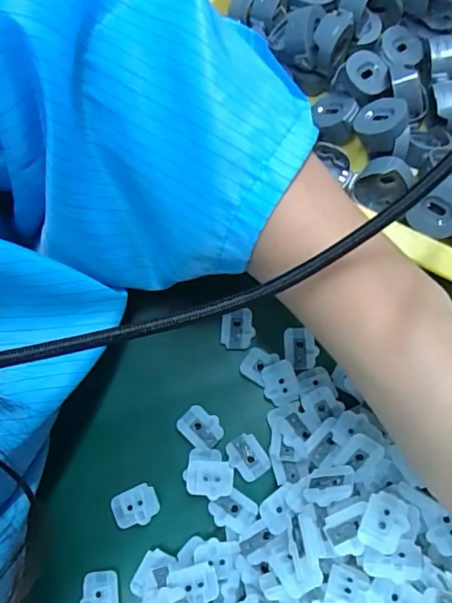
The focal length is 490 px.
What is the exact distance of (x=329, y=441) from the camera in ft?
0.699

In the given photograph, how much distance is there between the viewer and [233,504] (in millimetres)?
226

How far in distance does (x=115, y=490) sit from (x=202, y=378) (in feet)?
0.226

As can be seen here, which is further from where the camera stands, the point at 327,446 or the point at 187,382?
the point at 187,382

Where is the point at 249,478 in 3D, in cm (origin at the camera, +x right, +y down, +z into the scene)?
(1.2, 8.6, 23.2)

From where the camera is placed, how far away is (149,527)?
0.231m

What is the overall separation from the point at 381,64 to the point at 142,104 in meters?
0.147

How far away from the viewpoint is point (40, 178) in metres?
0.209

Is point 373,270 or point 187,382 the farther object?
point 187,382

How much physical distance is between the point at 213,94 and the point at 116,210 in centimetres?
7.1

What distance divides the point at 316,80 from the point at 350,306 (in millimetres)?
172

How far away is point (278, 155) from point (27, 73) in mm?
90

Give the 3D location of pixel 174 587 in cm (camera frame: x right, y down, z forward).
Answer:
(-2.2, 12.4, 20.7)

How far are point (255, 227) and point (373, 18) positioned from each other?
0.189m

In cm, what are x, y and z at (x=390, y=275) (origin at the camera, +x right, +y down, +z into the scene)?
(5.9, -0.9, 17.0)

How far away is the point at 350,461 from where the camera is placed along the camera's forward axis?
0.203 metres

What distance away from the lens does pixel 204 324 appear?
259 mm

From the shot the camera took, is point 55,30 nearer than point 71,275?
Yes

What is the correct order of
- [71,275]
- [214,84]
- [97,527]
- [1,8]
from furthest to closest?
[97,527], [71,275], [214,84], [1,8]

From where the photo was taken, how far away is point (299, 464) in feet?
0.728

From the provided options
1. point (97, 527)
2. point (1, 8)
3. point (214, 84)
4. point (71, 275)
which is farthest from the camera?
point (97, 527)

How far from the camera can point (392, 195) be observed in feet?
0.838

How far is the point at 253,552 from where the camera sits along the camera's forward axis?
20.9cm
